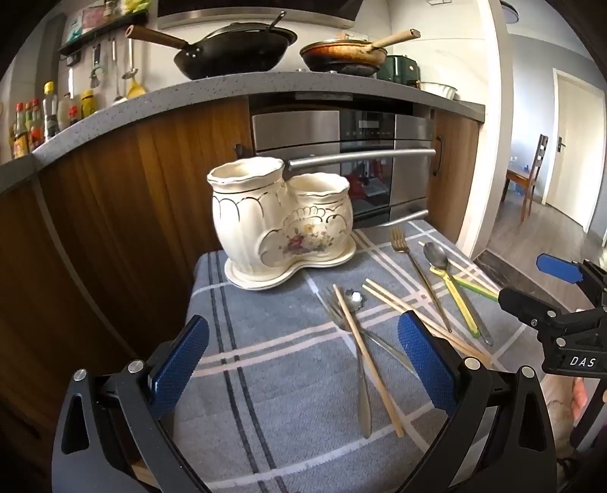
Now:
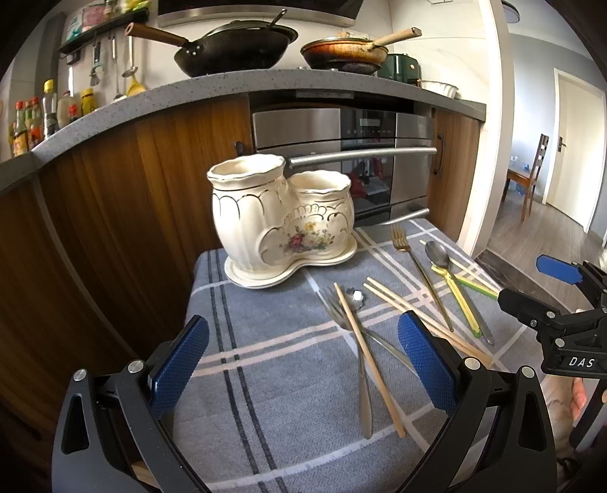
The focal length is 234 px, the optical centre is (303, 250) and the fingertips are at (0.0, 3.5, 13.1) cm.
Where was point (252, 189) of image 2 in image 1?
[251, 191]
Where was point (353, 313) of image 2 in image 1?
[352, 314]
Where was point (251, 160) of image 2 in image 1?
[251, 163]
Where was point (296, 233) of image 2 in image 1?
[296, 235]
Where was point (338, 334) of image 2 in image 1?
[337, 335]
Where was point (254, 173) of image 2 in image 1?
[254, 176]
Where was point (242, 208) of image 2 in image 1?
[242, 210]
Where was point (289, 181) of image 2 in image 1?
[288, 183]
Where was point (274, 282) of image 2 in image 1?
[273, 283]
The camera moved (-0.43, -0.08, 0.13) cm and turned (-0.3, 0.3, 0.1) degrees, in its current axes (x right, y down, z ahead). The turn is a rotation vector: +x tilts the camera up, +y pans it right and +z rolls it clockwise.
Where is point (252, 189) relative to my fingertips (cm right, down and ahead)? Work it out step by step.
In image 1: (251, 191)
Lens distortion: small
Corrected for the turn = (251, 191) rotated by (0.3, -0.3, -0.1) degrees = (250, 190)
Disparity in x = 250 - 252 = -2 px, too small to triangulate
Depth: about 21.1 cm
Right of the camera: about -4.9 cm
Down from the camera: about -5.8 cm
From the fingertips = (right, down, depth) - fingertips = (-4.9, -5.8, 21.1) - (0.0, 3.5, 13.1) = (-4.9, -9.3, 8.0) cm
Between the fingers? no
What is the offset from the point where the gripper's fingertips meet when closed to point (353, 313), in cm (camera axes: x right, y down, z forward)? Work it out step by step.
In image 1: (352, 314)
Lens distortion: small
Corrected for the turn = (352, 314) rotated by (0.3, -0.3, -0.1) degrees = (351, 313)
Disparity in x = 351 - 353 = -2 px, too small to triangulate
Depth: about 25.2 cm
Right of the camera: about 5.6 cm
Down from the camera: about 7.1 cm
From the fingertips = (right, down, depth) - fingertips = (5.6, 7.1, 25.2) - (0.0, 3.5, 13.1) = (5.6, 3.6, 12.1) cm
Between the fingers? no
